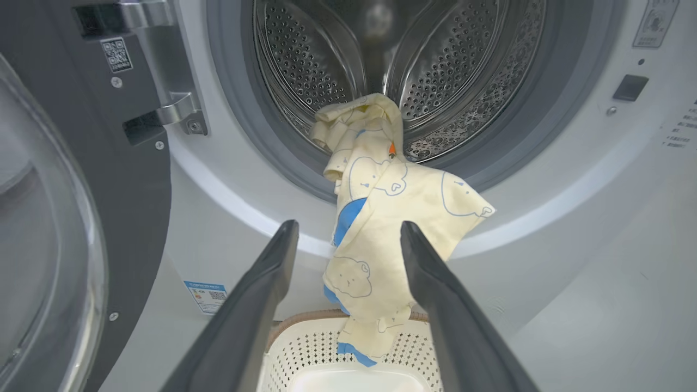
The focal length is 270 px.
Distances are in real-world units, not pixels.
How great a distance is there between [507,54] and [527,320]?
0.493m

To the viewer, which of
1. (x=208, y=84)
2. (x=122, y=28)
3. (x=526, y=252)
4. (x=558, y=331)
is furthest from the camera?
(x=558, y=331)

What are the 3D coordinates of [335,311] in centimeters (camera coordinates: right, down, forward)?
(-1.9, 18.3, 39.0)

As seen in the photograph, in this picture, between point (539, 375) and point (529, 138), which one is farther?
point (539, 375)

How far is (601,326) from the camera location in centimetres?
53.5

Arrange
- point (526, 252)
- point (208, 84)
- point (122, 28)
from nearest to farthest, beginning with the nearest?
1. point (122, 28)
2. point (208, 84)
3. point (526, 252)

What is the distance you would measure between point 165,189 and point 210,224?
0.101 metres

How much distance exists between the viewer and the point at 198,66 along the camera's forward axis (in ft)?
0.748

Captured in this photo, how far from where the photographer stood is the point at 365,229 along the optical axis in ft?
0.925

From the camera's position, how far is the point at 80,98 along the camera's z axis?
0.512ft

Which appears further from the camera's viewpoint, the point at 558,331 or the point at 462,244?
the point at 558,331

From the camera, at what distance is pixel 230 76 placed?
234 mm

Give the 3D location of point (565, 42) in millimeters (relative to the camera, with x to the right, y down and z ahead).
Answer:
(188, -126, 222)

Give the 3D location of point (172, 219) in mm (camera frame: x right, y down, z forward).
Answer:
(-218, 40, 325)

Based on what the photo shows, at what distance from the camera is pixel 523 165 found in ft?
0.915

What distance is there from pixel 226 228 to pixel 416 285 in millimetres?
302

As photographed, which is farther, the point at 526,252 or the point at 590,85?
the point at 526,252

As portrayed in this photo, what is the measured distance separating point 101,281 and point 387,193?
23.3cm

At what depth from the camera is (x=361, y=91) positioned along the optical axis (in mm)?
577

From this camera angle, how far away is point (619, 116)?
0.778 feet

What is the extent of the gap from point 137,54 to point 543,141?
35.5cm

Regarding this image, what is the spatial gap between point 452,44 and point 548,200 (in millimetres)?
378

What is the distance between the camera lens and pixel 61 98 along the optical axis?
0.147 meters
